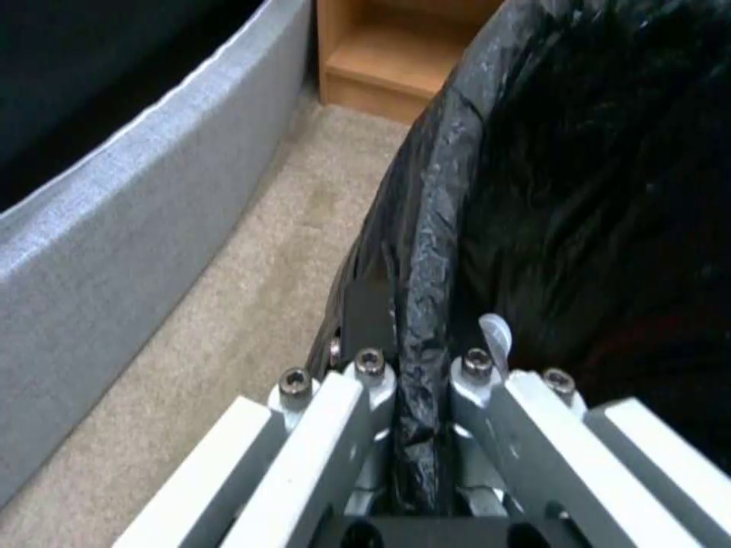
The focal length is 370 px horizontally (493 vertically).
Depth comparison of point (174, 379) and the bin at (579, 189): the farther is point (174, 379).
When point (256, 434) and point (666, 349) are compared by camera distance, the farther is point (666, 349).
The z-distance from the camera to point (101, 304) is 374 millimetres.
From the viewpoint of this photo, point (300, 33) is 650 millimetres away.
